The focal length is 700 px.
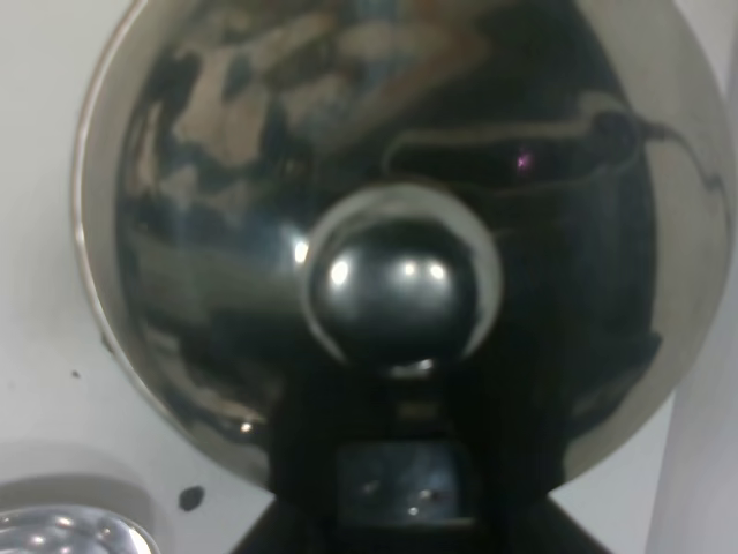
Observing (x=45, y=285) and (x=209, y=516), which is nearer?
(x=45, y=285)

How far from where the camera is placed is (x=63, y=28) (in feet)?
0.51

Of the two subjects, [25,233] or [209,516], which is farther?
[209,516]

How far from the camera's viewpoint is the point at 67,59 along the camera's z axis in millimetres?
157

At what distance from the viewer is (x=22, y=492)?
0.20 metres

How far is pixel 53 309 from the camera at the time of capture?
180 mm

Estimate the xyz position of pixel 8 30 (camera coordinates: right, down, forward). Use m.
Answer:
(-0.076, -0.052, 0.149)

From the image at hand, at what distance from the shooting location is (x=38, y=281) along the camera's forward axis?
175mm

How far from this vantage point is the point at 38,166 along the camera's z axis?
0.16 metres

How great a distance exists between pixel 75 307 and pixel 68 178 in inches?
1.39

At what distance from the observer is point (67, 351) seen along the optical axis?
0.19 m

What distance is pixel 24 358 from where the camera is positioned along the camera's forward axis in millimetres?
182

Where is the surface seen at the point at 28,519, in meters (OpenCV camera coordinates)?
(-0.097, 0.068, 0.201)

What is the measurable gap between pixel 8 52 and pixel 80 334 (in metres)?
0.07

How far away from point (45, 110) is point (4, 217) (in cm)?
2.7

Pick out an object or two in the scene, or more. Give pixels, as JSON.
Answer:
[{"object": "stainless steel teapot", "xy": [392, 173]}]

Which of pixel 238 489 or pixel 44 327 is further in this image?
pixel 238 489
